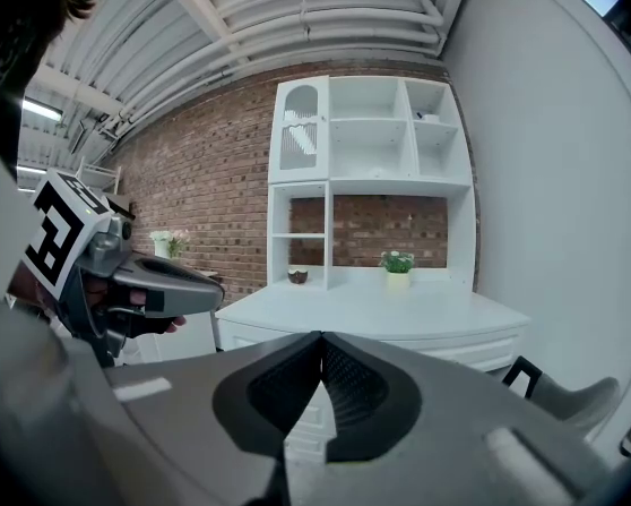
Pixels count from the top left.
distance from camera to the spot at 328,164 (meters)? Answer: I'd estimate 0.721 meters.
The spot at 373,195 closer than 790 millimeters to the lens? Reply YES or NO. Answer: NO
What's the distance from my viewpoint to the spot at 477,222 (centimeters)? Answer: The spot at 477,222 sits about 84.1 centimeters away.
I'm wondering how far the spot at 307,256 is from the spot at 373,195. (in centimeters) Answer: Looks like 57.8 centimeters.
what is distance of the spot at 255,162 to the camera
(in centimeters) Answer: It's roughly 113.9 centimeters from the lens.
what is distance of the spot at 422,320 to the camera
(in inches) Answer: Depth: 17.2 inches.
